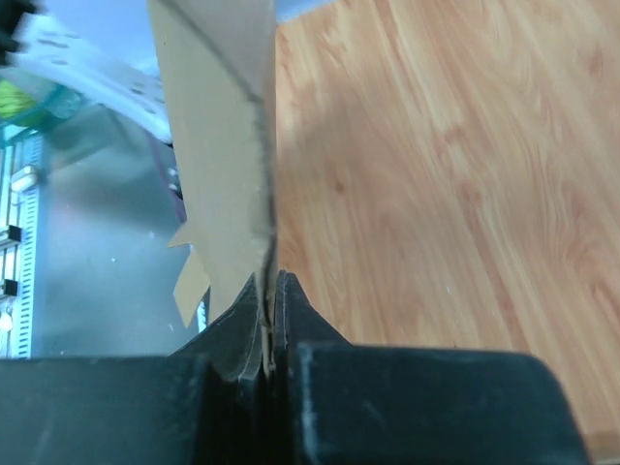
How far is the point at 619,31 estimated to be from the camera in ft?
1.79

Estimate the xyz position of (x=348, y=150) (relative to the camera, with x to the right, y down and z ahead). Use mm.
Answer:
(54, -119, 610)

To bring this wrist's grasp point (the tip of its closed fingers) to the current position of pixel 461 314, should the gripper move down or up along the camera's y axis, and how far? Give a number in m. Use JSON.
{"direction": "down", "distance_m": 0.079}

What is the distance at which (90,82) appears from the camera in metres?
0.45

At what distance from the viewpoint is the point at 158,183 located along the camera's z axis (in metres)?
0.70

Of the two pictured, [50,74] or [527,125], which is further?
[527,125]

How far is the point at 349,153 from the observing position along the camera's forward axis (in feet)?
2.00

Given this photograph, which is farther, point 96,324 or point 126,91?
point 96,324

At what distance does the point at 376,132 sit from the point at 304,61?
18.7 cm

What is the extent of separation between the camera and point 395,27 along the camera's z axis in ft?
2.12

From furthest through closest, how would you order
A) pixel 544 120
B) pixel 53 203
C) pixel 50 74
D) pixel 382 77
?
pixel 53 203, pixel 382 77, pixel 544 120, pixel 50 74

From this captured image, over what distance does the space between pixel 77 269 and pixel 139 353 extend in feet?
0.68

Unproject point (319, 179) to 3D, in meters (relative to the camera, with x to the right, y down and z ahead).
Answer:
(0.012, -0.077, 0.611)

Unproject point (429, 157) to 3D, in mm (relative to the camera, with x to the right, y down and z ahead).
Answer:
(158, -101, 571)

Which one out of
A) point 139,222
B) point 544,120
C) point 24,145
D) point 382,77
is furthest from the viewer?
point 24,145

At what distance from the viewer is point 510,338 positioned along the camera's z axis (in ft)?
1.59

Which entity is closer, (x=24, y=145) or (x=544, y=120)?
(x=544, y=120)

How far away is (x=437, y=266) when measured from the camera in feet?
1.73

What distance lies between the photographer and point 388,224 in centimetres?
56.1

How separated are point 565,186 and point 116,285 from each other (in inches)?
25.61

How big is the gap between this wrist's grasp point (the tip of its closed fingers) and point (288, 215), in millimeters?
464

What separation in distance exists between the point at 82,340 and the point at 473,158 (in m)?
0.65

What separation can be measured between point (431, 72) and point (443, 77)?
0.02 metres

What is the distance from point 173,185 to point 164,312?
0.691ft

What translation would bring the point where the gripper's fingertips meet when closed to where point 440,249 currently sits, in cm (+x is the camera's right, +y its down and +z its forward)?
(18.0, 0.4, 38.6)

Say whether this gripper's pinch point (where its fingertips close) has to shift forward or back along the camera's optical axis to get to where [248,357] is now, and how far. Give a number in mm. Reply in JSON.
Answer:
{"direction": "back", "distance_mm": 75}

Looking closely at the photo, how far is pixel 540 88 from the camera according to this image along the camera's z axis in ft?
1.82
